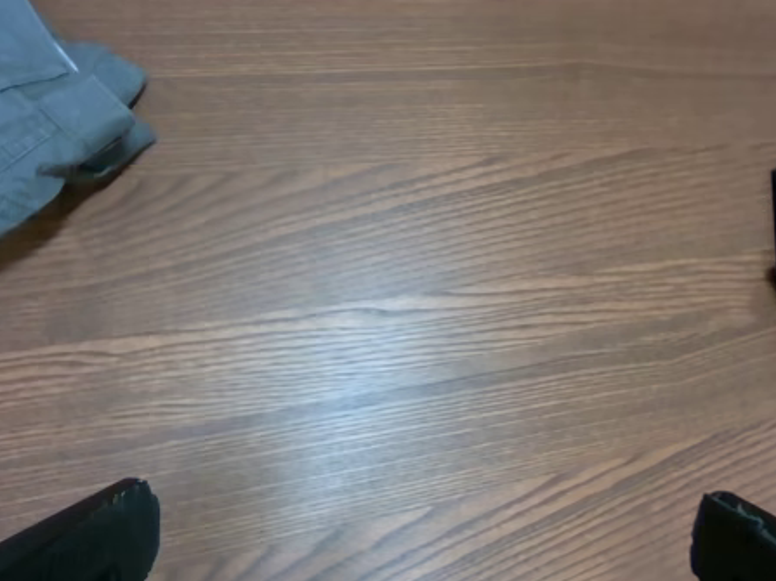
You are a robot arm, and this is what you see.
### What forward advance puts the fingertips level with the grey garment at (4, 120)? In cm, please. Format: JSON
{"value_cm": 28.0}

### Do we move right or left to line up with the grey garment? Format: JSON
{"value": "left"}

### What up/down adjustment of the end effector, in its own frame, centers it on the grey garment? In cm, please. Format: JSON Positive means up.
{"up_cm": 2.8}

